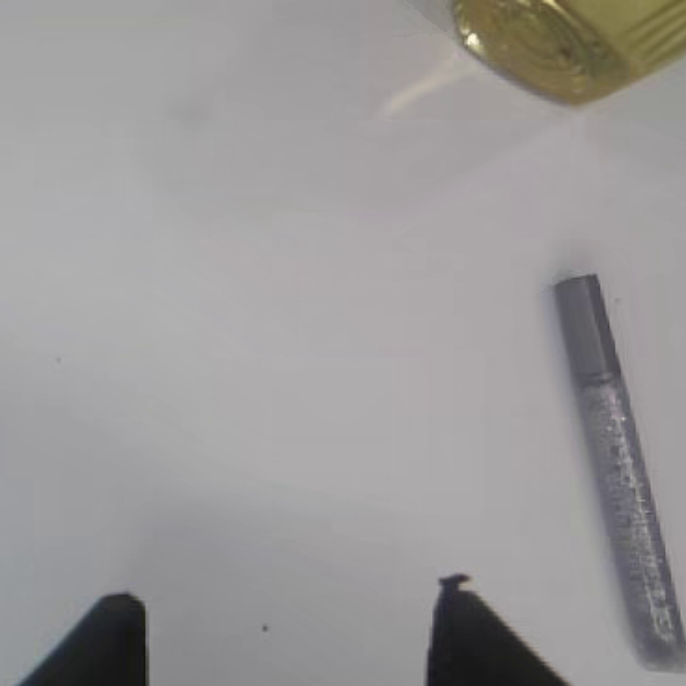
distance from camera to the grey glue stick? (Unit: cm) Format: JSON

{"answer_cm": 28.1}

The grey glue stick: how wide? (Unit: cm) Format: JSON

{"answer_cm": 1.5}

Please tell me how long the grey glue stick is. (Unit: cm) Format: JSON

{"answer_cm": 12.6}

